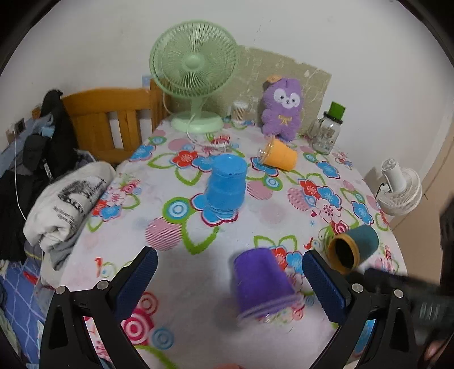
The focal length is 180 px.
[request] Looking at the picture, what's the actual width of the blue cup seen at (226, 187)? Answer in a sentence.
[reply] That'd be about 5.9 cm.
[request] I'm wondering how far the orange cup seen at (278, 155) is from the green fan seen at (194, 56). Answer in a sentence.
[reply] My estimate is 30.0 cm.
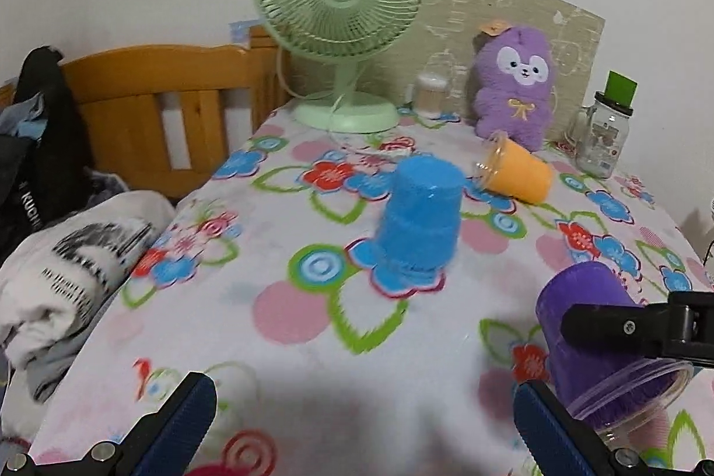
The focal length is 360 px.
[request] I'm wondering how far the purple plush toy seen at (512, 64) is from the blue cup seen at (418, 227). Answer in a sentence.
[reply] My estimate is 41.7 cm.
